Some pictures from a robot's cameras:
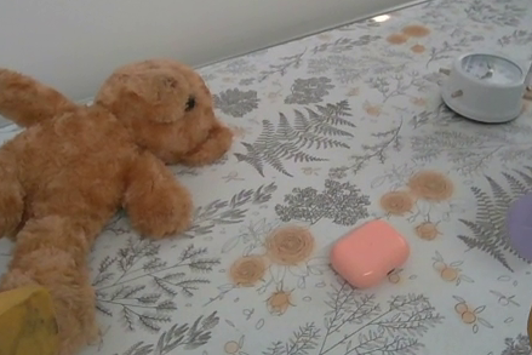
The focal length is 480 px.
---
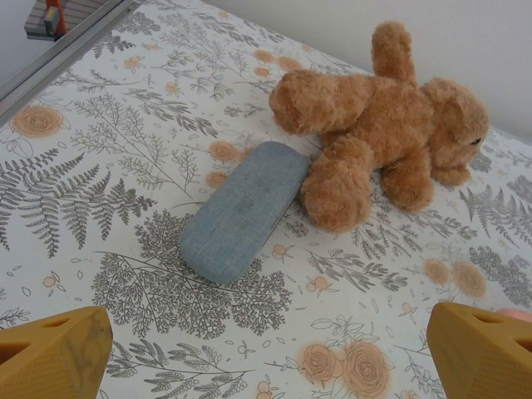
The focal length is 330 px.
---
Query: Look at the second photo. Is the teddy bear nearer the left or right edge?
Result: Right.
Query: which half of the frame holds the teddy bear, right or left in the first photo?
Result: Left.
